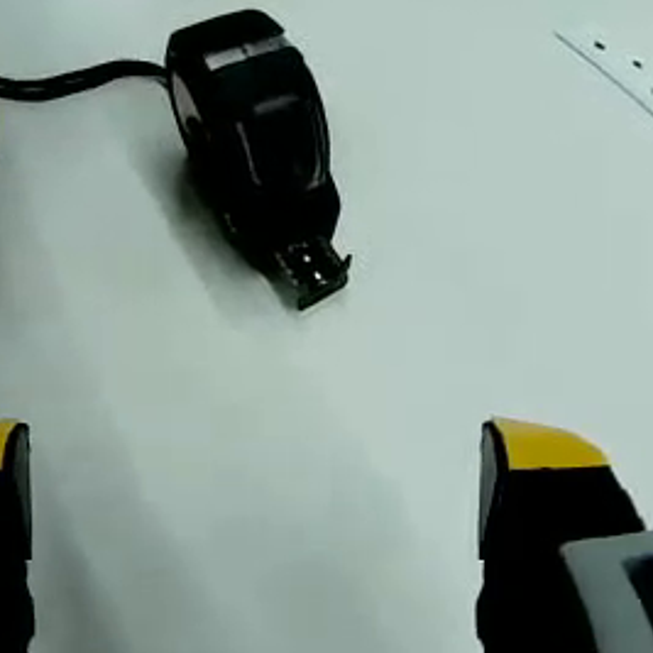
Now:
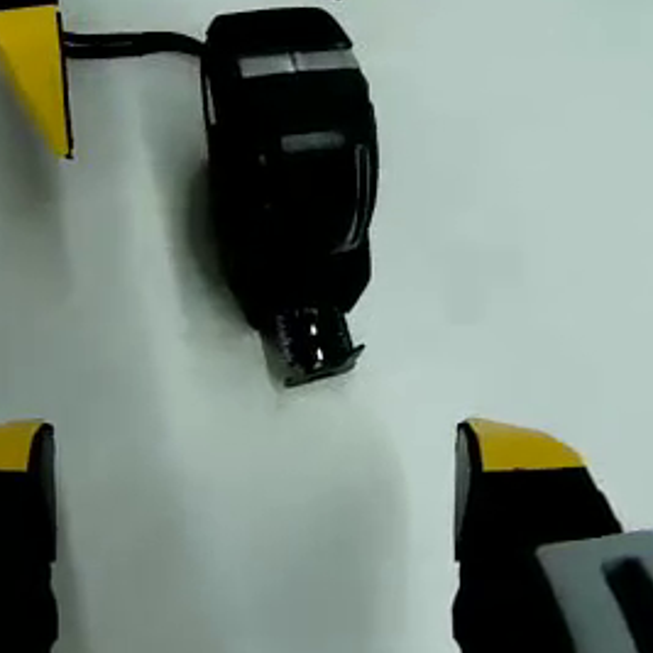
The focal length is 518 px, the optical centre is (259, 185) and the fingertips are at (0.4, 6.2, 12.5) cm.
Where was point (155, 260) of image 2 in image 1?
[163, 244]
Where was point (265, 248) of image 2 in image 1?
[256, 197]
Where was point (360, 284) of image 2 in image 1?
[334, 212]
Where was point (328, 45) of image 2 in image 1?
[267, 34]
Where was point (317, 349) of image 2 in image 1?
[315, 272]
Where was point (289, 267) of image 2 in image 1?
[276, 213]
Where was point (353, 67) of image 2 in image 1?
[288, 46]
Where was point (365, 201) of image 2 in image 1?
[322, 144]
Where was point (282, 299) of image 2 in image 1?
[276, 241]
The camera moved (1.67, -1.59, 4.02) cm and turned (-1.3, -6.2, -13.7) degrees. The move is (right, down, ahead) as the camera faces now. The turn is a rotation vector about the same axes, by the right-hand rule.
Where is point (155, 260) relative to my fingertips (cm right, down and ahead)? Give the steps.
Match in image 1: (163, 244)
Lens distortion: small
Corrected for the turn = (163, 244) rotated by (1.3, 6.2, 13.7) degrees = (210, 214)
Shift in x = 210 - 155 = 55 px
Pixels from centre = 210 - 259 = -49 px
Depth = (focal length × move right - pixels from centre × move ahead) / shift = (518 × 1.67 - (-49) × 4.02) / 55 = (865.06 - (-196.98)) / 55 = 1062.04 / 55 = 19.3 cm
Right of the camera = (x - centre x) × depth / focal length = (155 - 259) × 19.3 / 518 = -3.9 cm
Down from the camera = (y - centre y) × depth / focal length = (260 - 185) × 19.3 / 518 = 2.8 cm
Offset = (right, down, depth) - fingertips = (-3.9, 2.8, 19.3) - (0.4, 6.2, 12.5) = (-4.3, -3.4, 6.8) cm
If I closed now, would that point be between the fingertips? no
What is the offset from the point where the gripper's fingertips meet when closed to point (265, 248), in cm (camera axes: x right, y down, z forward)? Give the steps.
Match in image 1: (256, 197)
Lens distortion: small
Corrected for the turn = (256, 197) rotated by (1.3, 6.2, 13.7) degrees = (310, 191)
Shift in y = 191 - 248 = -57 px
Pixels from centre = 191 - 185 = 6 px
Depth = (focal length × move down - pixels from centre × move ahead) / shift = (518 × (-1.59) - 6 × 4.02) / (-57) = (-823.62 - 24.12) / (-57) = -847.74 / (-57) = 14.9 cm
Right of the camera = (x - centre x) × depth / focal length = (265 - 259) × 14.9 / 518 = 0.2 cm
Down from the camera = (y - centre y) × depth / focal length = (248 - 185) × 14.9 / 518 = 1.8 cm
Offset = (right, down, depth) - fingertips = (0.2, 1.8, 14.9) - (0.4, 6.2, 12.5) = (-0.2, -4.4, 2.4) cm
If I closed now, would that point be between the fingertips? no
